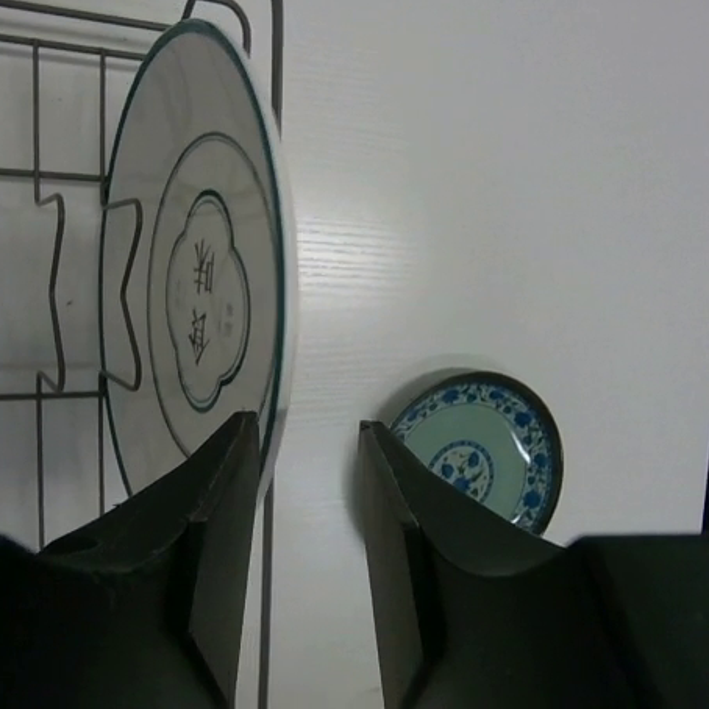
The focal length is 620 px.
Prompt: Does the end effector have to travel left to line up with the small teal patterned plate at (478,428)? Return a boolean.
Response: False

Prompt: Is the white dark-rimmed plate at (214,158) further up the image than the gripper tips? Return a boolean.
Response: True.

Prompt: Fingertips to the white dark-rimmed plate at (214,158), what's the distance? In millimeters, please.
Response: 112 millimeters.

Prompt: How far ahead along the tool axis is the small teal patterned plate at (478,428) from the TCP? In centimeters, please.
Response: 15 centimeters.

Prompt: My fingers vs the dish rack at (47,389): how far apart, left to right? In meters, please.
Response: Left: 0.14 meters.

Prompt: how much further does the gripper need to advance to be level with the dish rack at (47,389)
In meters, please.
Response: 0.11 meters.

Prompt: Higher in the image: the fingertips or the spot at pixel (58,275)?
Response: The spot at pixel (58,275).

